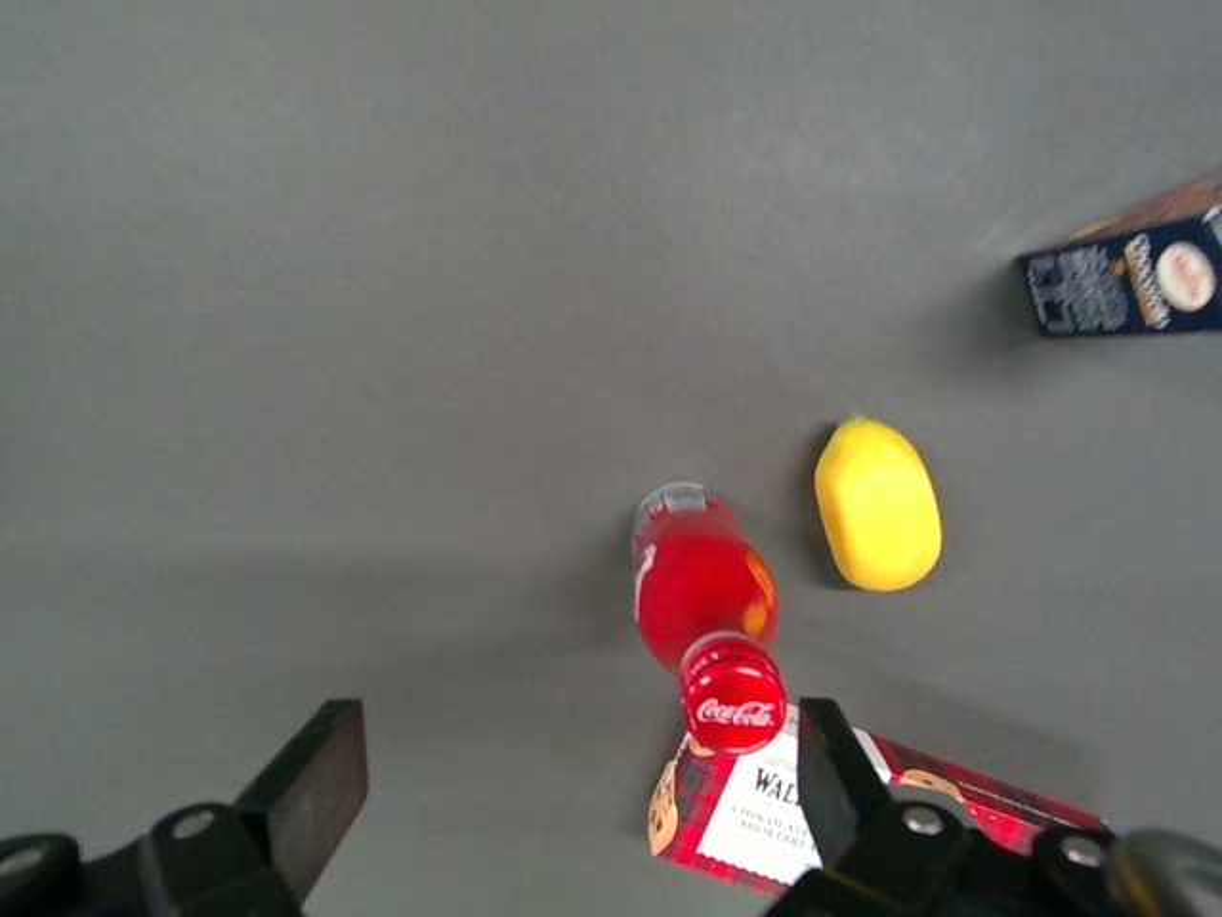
Q: Compared to the yellow lemon, which way vertically is the red cookie box near (760, 812) in the image, down or up?
Options: down | up
A: down
Q: Is the measured width of the yellow lemon below 0.09 m?
Options: Yes | No
A: Yes
